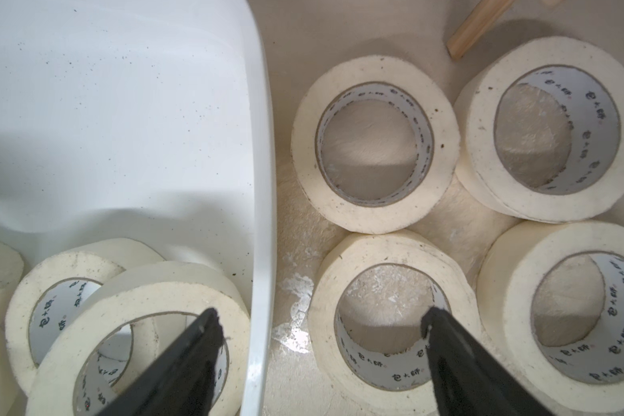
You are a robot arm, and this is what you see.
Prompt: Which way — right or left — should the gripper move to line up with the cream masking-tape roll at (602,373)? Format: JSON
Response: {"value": "right"}

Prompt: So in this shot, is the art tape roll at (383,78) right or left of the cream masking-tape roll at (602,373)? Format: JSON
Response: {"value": "left"}

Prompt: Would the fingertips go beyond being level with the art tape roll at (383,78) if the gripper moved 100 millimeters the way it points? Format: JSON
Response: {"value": false}

